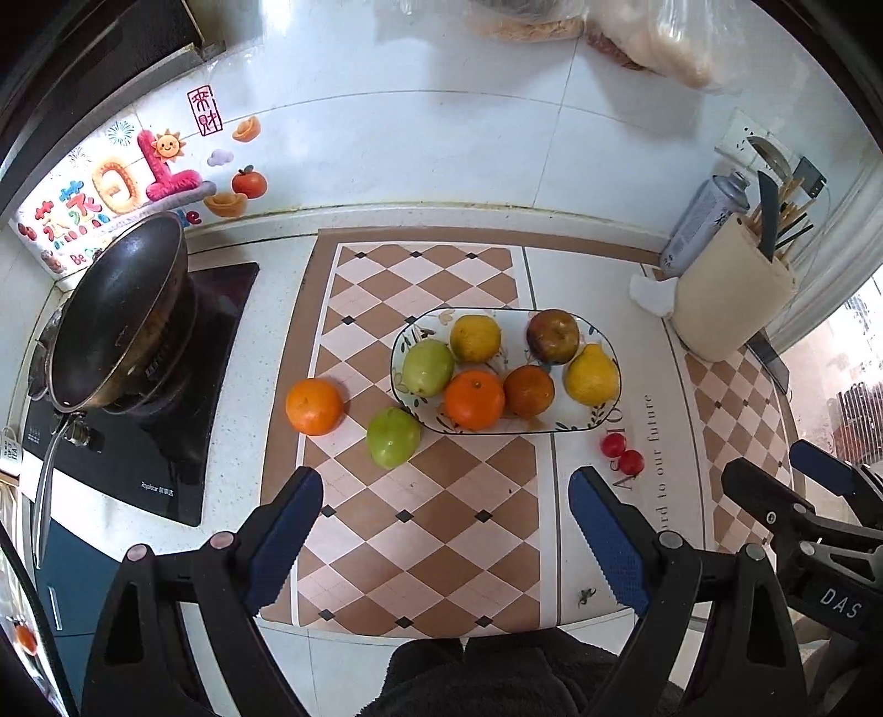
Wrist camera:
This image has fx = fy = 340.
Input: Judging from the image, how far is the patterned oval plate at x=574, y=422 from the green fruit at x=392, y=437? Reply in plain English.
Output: 20.2cm or so.
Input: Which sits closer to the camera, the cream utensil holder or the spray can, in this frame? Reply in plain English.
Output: The cream utensil holder is closer.
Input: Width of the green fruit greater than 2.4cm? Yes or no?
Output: yes
